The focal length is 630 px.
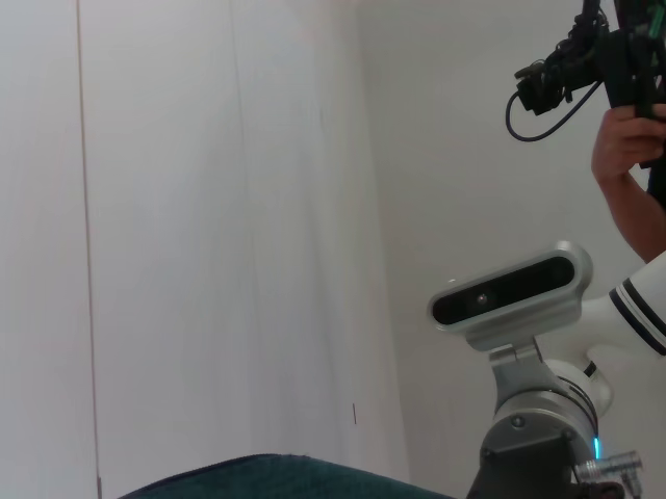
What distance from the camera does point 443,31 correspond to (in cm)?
174.1

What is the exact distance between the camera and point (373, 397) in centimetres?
142.3

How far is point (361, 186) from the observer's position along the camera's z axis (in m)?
1.597

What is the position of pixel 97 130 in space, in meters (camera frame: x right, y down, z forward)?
(-0.244, -0.130, 0.682)

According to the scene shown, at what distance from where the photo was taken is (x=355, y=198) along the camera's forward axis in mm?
1531

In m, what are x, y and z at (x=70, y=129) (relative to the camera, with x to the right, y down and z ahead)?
(-0.257, -0.124, 0.644)

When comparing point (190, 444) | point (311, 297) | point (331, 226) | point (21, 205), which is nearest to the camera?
point (21, 205)

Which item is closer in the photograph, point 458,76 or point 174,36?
point 174,36

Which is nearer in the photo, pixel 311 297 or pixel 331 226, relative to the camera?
pixel 311 297

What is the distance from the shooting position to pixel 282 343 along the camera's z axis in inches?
40.18

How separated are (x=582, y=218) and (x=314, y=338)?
816 millimetres

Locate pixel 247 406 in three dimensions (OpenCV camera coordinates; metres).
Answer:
(-0.110, 0.216, 0.885)

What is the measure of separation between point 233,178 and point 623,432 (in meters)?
1.128

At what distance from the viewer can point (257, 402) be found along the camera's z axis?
36.08 inches

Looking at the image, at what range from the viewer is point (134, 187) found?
0.726 m

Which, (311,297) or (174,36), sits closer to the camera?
(174,36)

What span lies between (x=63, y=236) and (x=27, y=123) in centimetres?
10.9

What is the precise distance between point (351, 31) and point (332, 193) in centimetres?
59.7

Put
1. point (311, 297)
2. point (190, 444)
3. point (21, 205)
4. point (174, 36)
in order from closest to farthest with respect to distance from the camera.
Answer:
point (21, 205), point (190, 444), point (174, 36), point (311, 297)

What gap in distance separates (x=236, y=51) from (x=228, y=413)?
57.3cm

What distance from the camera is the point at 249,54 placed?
107.9 cm

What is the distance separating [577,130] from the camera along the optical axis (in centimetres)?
160.6

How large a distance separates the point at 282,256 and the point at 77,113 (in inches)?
18.80
